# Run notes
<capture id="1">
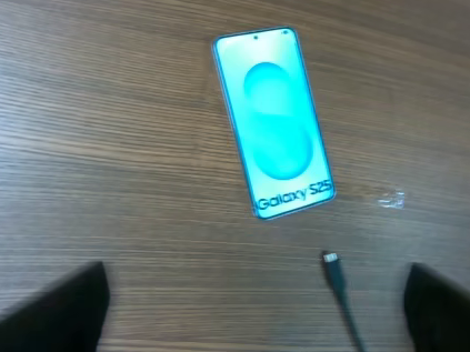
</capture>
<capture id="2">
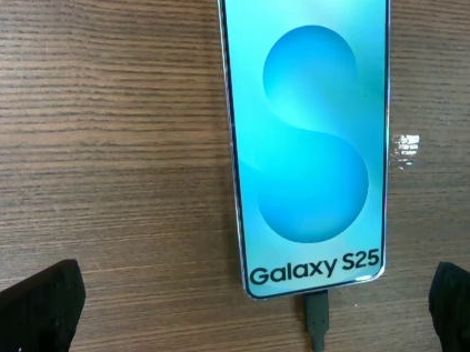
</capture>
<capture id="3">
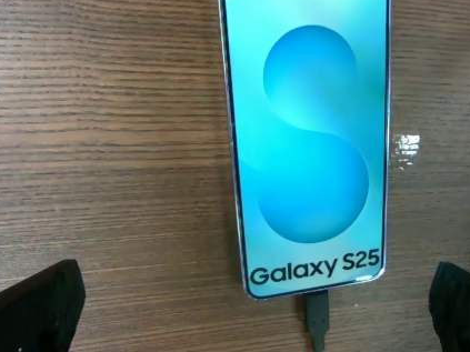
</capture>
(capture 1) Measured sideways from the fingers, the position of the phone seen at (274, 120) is 0.9 cm to the right.
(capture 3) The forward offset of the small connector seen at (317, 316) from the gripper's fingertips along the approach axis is 5.6 cm.
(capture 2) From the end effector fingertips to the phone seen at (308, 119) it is 7.7 cm.
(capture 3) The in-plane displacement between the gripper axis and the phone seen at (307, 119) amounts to 1.9 cm to the right and 1.8 cm up.
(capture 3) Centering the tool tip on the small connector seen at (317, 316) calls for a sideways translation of 2.8 cm to the right.
